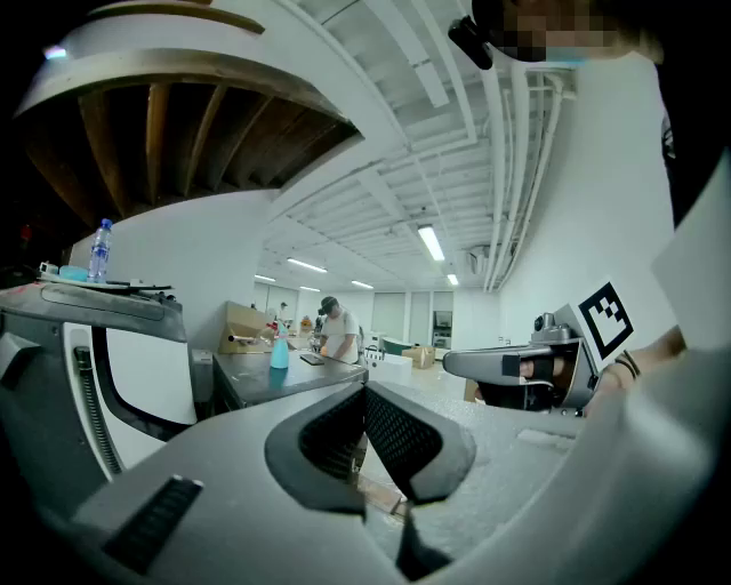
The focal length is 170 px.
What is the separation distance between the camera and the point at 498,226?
165.7cm

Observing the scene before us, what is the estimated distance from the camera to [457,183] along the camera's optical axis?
1612 mm

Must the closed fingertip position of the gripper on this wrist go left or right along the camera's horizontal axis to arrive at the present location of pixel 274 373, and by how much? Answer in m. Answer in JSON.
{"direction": "left", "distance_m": 0.372}

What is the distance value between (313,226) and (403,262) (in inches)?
92.16

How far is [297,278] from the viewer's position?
5.548 metres

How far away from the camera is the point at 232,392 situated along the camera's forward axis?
423 mm

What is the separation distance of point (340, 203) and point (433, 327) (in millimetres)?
4897

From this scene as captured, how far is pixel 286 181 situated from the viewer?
1754mm

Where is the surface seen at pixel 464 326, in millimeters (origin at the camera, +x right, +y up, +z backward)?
(3267, -1092, -5110)

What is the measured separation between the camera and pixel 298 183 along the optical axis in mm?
1567

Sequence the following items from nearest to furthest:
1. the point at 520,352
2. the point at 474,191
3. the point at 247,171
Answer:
the point at 520,352, the point at 247,171, the point at 474,191

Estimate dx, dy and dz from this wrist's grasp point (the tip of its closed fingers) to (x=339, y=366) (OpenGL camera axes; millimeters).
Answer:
(-136, -332, -748)

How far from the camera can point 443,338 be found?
5386 millimetres

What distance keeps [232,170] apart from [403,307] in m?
5.630

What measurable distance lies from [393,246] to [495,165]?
2546 millimetres

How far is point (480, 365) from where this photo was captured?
5.02 inches

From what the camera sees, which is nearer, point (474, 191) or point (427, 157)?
point (427, 157)

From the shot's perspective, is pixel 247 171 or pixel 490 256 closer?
pixel 247 171

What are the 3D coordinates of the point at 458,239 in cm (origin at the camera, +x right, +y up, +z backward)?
(169.5, 96.2, -279.5)

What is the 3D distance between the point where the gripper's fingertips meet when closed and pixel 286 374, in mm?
674

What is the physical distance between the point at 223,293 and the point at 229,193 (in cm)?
102.5

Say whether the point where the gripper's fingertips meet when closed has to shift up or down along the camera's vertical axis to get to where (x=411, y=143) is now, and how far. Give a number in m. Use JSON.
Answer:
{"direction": "up", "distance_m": 1.230}

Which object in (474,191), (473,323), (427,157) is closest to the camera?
(427,157)

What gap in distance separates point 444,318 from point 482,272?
2054 millimetres

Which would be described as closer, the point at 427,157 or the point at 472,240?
the point at 427,157

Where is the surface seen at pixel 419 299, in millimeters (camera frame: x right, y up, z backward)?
(1954, -251, -5880)

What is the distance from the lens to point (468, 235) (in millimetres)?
2633
